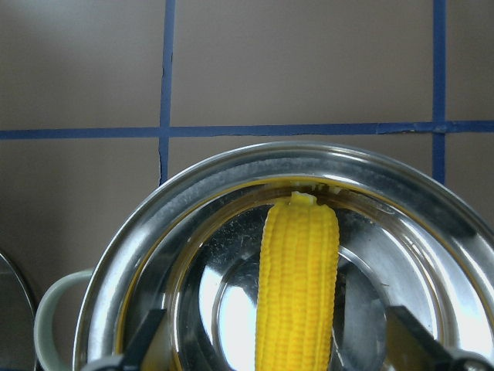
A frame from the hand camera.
Need to align with the corn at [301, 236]: what's my horizontal and vertical correction? Report lengths in inches. A rough figure will do. Answer: right 1 inch / up 1 inch
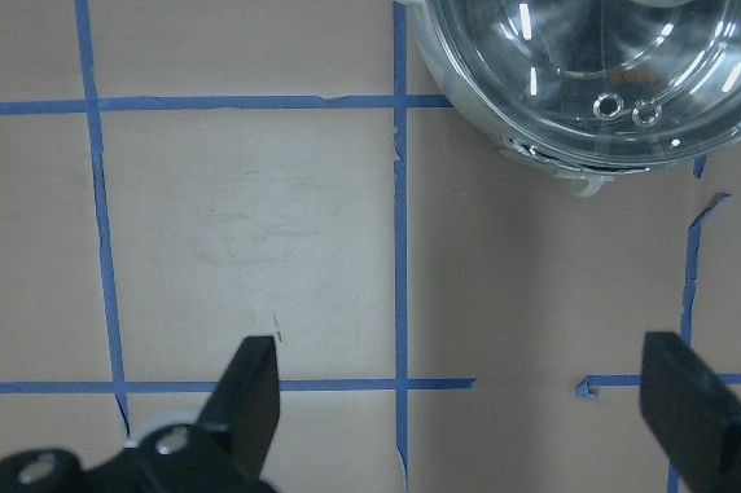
Need to align with the pot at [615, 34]: what's my horizontal and vertical correction? Report lengths in inches. A rough figure will do. Answer: right 5 inches / up 4 inches
